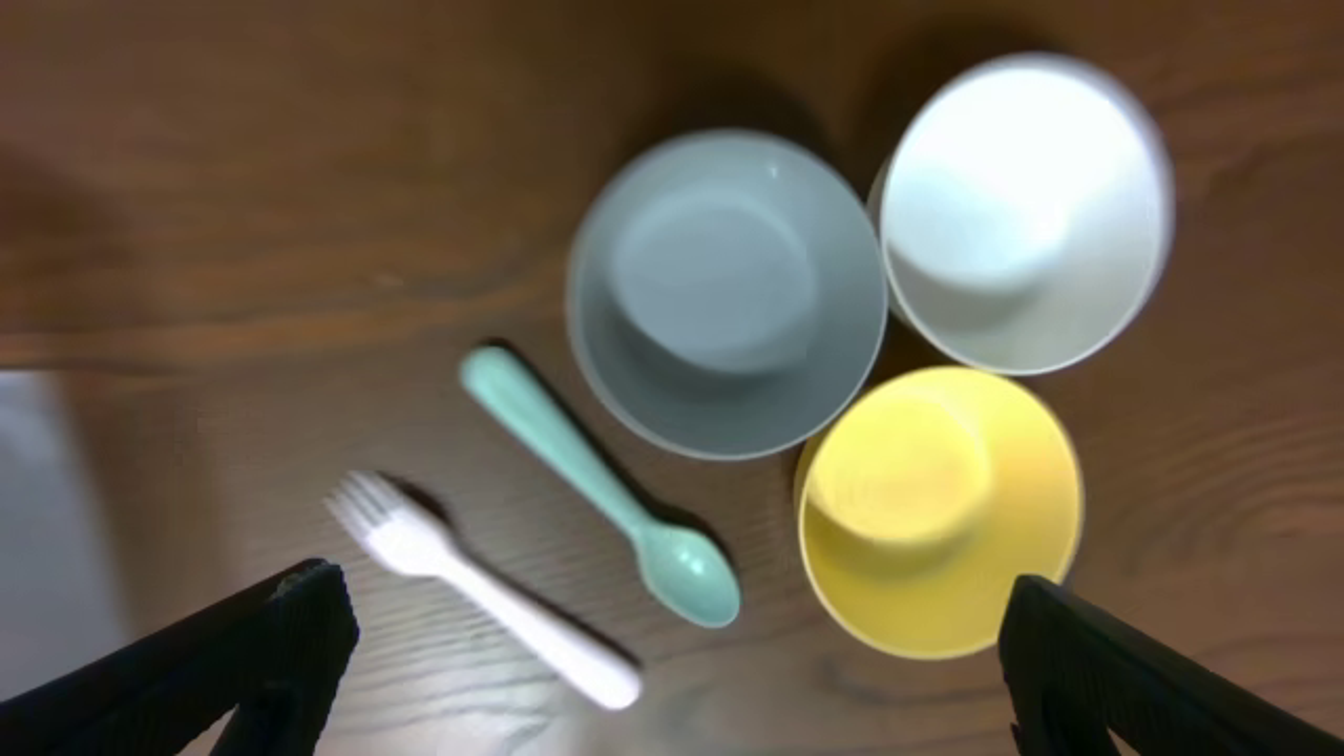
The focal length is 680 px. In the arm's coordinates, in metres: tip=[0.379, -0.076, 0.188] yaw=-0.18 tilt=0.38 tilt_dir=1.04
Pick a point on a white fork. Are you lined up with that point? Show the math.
White fork: pixel (404, 536)
Where the gripper would land: (604, 424)
Offset right in the image ≈ -0.083 m
Offset up in the image ≈ -0.043 m
Image right, in the arm's axes = (cos(yaw), sin(yaw)) = (cos(-0.18), sin(-0.18)) = (0.984, -0.179)
Image up, in the arm's axes = (-sin(yaw), cos(yaw)) = (0.179, 0.984)
Move = offset right · image right + offset up · image up = -0.083 · (0.984, -0.179) + (-0.043) · (0.179, 0.984) = (-0.089, -0.027) m
Goal = tip + move = (0.379, -0.076) + (-0.089, -0.027) = (0.290, -0.103) m
Length of the move = √((-0.089)² + (-0.027)²) = 0.093 m
Lined up (within 0.02 m)? 0.093 ≥ 0.02, so no
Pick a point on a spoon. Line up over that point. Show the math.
Spoon: pixel (683, 565)
Where the gripper would land: (604, 424)
Offset right in the image ≈ 0.033 m
Offset up in the image ≈ -0.061 m
Image right, in the arm's axes = (cos(yaw), sin(yaw)) = (cos(-0.18), sin(-0.18)) = (0.984, -0.179)
Image up, in the arm's axes = (-sin(yaw), cos(yaw)) = (0.179, 0.984)
Move = offset right · image right + offset up · image up = 0.033 · (0.984, -0.179) + (-0.061) · (0.179, 0.984) = (0.022, -0.066) m
Goal = tip + move = (0.379, -0.076) + (0.022, -0.066) = (0.401, -0.142) m
Length of the move = √(0.022² + (-0.066)²) = 0.070 m
Lined up before moving (within 0.02 m)? 0.070 ≥ 0.02, so no
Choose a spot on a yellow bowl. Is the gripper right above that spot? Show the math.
Yellow bowl: pixel (935, 484)
Where the gripper would land: (604, 424)
Offset right in the image ≈ 0.151 m
Offset up in the image ≈ -0.029 m
Image right, in the arm's axes = (cos(yaw), sin(yaw)) = (cos(-0.18), sin(-0.18)) = (0.984, -0.179)
Image up, in the arm's axes = (-sin(yaw), cos(yaw)) = (0.179, 0.984)
Move = offset right · image right + offset up · image up = 0.151 · (0.984, -0.179) + (-0.029) · (0.179, 0.984) = (0.143, -0.056) m
Goal = tip + move = (0.379, -0.076) + (0.143, -0.056) = (0.522, -0.132) m
Length of the move = √(0.143² + (-0.056)²) = 0.154 m
Lined up (within 0.02 m)? 0.154 ≥ 0.02, so no
